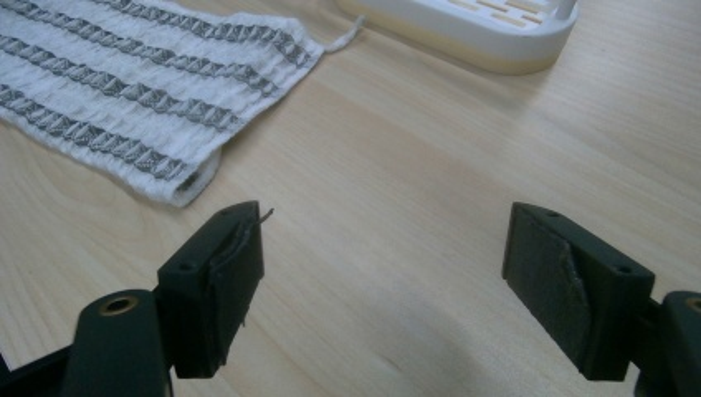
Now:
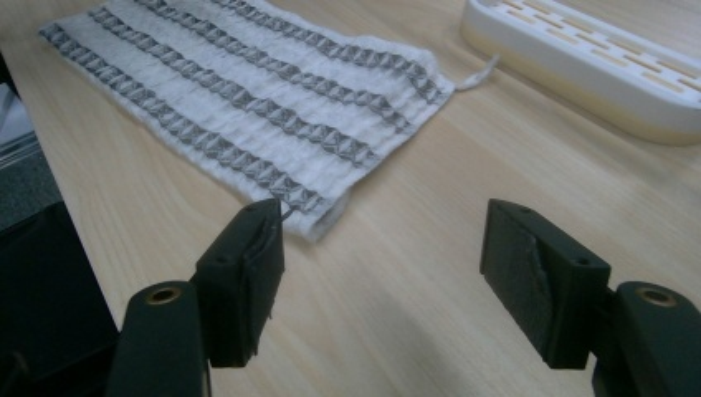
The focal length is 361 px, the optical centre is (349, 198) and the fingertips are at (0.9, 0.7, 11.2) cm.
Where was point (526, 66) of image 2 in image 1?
[390, 22]
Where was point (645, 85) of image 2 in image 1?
[490, 23]
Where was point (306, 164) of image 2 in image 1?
[172, 137]
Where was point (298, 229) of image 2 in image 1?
[162, 195]
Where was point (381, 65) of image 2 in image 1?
[249, 38]
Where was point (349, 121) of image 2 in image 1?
[215, 92]
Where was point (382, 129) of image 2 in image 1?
[249, 95]
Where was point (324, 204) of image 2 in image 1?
[188, 169]
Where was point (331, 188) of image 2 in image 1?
[195, 154]
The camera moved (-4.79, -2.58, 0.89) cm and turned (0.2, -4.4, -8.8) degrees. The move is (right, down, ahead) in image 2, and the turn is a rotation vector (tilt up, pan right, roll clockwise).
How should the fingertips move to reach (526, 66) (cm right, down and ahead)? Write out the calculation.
Match in image 1: (390, 22)
Lens distortion: small
With the camera's turn undone = (390, 22) rotated by (-0.2, 4.4, 8.8) degrees = (445, 32)
Parallax in x = 445 − 526 = -81 px
Pixels from centre = 445 − 349 = 96 px
Depth = (focal length × move right − pixels from centre × move ahead) / parallax = (361 × (-4.79) − 96 × 0.89) / (-81) = (-1729.19 − 85.44) / (-81) = -1814.63 / (-81) = 22.4 cm
Right of the camera = (x − centre x) × depth / focal length = (526 − 349) × 22.4 / 361 = 11.0 cm
Down from the camera = (y − centre y) × depth / focal length = (66 − 198) × 22.4 / 361 = -8.2 cm
From the fingertips = (right, down, depth) − fingertips = (11.0, -8.2, 22.4) − (0.9, 0.7, 11.2) = (10.1, -8.9, 11.2) cm
Between the fingers? no
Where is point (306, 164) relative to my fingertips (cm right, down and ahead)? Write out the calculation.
Match in image 1: (172, 137)
Lens distortion: small
With the camera's turn undone = (172, 137) rotated by (-0.2, 4.4, 8.8) degrees = (216, 117)
Parallax in x = 216 − 306 = -90 px
Pixels from centre = 216 − 349 = -133 px
Depth = (focal length × move right − pixels from centre × move ahead) / parallax = (361 × (-4.79) − (-133) × 0.89) / (-90) = (-1729.19 − (-118.37)) / (-90) = -1610.82 / (-90) = 17.9 cm
Right of the camera = (x − centre x) × depth / focal length = (306 − 349) × 17.9 / 361 = -2.1 cm
Down from the camera = (y − centre y) × depth / focal length = (164 − 198) × 17.9 / 361 = -1.7 cm
From the fingertips = (right, down, depth) − fingertips = (-2.1, -1.7, 17.9) − (0.9, 0.7, 11.2) = (-3.0, -2.4, 6.7) cm
Between the fingers? no
